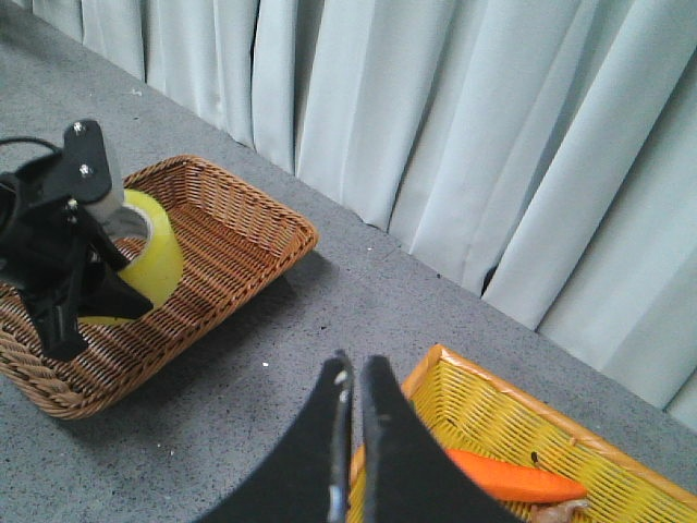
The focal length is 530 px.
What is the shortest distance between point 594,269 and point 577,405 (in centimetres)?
15.3

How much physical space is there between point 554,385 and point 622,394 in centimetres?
8.1

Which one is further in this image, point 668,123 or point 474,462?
point 668,123

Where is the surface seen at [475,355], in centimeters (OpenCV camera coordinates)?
(14.4, 12.4, 62.7)

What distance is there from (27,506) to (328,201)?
1.690 ft

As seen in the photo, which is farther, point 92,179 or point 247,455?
point 247,455

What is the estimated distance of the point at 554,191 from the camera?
0.554m

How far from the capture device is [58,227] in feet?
1.130

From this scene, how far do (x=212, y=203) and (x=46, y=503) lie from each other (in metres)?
0.386

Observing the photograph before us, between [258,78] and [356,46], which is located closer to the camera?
[356,46]

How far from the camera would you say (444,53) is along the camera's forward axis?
0.608 m

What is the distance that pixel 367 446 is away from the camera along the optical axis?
0.081 metres

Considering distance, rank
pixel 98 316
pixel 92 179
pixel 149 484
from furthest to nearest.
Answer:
1. pixel 149 484
2. pixel 98 316
3. pixel 92 179

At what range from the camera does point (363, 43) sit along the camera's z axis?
2.046 feet

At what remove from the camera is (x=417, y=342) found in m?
0.627

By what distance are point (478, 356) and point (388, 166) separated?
0.266 metres

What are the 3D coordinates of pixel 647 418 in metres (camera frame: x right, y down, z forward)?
(0.328, 0.188, 0.600)

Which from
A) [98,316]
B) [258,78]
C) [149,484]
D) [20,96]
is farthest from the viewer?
[20,96]

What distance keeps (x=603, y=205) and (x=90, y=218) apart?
47.4 cm

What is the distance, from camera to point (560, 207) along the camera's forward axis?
56.2 cm

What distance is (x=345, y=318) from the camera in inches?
25.04

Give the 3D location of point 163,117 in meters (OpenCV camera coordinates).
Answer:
(-0.317, -0.223, 0.900)

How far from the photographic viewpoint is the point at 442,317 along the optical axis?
66.3 cm
